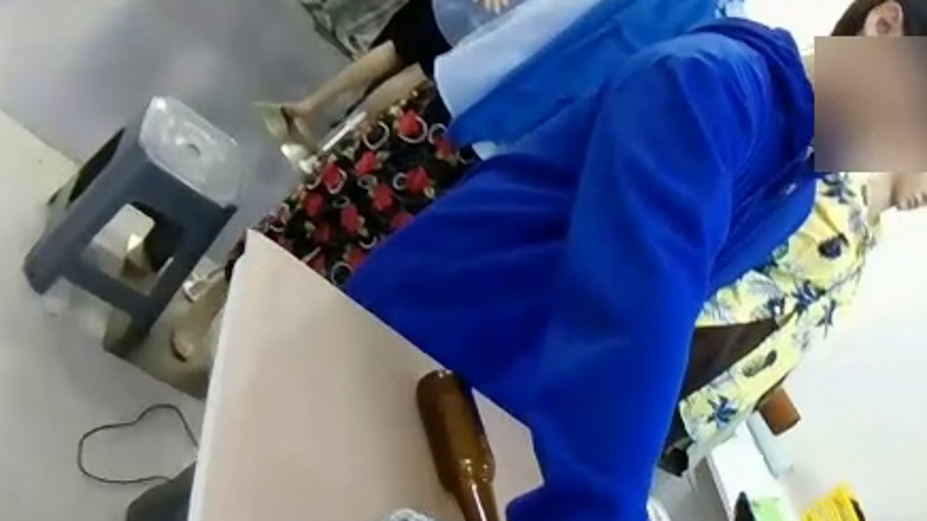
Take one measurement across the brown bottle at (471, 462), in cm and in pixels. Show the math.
Real size ~ 5.3 cm
Opposite edges: (439, 473), (492, 456)
Apparent size = sqrt((492 - 439)**2 + (473 - 456)**2) = 56 px
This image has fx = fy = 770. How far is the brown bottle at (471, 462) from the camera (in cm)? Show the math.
Depth = focal length * real size / apparent size = 770 * 5.3 / 56 = 72.9 cm
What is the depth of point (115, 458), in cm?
125.9
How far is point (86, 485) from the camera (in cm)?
118.0
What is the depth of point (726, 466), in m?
1.669
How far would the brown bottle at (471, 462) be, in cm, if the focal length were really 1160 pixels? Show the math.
Depth = focal length * real size / apparent size = 1160 * 5.3 / 56 = 109.8 cm
